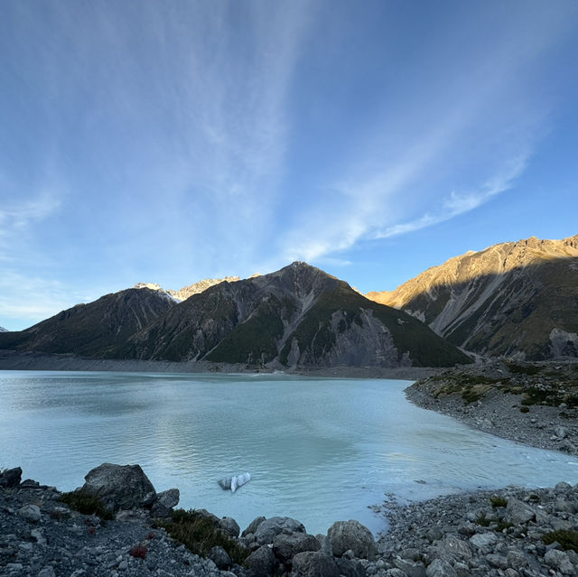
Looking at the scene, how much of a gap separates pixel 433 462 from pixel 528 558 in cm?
1976

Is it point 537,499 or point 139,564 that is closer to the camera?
point 139,564

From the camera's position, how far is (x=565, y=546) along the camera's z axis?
12.5m

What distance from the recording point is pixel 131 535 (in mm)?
12289

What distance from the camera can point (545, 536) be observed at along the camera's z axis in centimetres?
1343

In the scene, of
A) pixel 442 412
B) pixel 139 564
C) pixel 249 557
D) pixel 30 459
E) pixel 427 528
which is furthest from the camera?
pixel 442 412

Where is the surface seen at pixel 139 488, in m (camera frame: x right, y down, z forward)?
(-7.11, 9.54, 16.03)

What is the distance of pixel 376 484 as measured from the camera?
2512 centimetres

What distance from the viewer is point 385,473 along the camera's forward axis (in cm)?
2755

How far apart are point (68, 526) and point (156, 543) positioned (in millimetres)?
3214

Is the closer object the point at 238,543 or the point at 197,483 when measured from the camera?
the point at 238,543

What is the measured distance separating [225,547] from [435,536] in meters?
9.58

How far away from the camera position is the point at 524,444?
122ft

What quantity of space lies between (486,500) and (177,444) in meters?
29.4

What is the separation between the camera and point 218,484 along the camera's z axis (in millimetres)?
25000

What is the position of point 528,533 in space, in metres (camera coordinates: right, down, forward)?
(10.01, 10.22, 14.07)

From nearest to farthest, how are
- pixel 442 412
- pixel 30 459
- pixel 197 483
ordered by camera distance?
pixel 197 483, pixel 30 459, pixel 442 412

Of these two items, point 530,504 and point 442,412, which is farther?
point 442,412

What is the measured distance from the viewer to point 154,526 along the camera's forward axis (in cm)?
1356

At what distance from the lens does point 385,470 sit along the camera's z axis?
92.6 ft

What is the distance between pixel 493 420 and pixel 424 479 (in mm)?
29683

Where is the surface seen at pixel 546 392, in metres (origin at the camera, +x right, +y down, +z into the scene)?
(40.46, 16.30, 52.88)

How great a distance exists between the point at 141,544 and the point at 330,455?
24.5 metres
